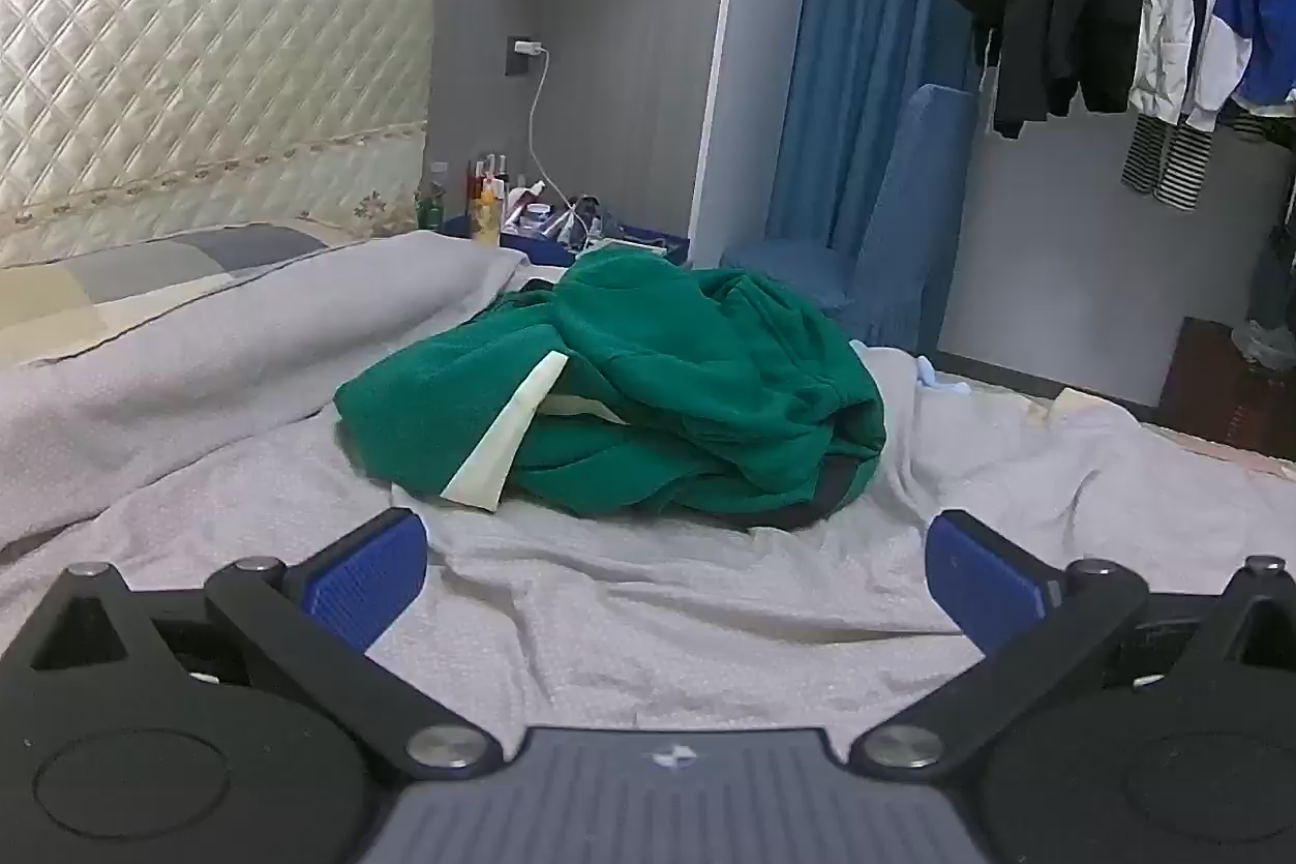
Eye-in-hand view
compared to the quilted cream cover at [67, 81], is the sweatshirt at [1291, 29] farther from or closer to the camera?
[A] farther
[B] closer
[A]
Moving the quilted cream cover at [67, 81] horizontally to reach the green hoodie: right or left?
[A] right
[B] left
[A]
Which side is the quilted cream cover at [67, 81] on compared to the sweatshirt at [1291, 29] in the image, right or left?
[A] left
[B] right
[A]
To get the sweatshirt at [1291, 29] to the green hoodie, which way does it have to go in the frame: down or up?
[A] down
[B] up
[A]
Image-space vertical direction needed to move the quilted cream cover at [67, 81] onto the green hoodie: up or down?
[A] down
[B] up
[A]
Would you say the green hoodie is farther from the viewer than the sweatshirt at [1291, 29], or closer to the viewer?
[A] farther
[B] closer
[B]
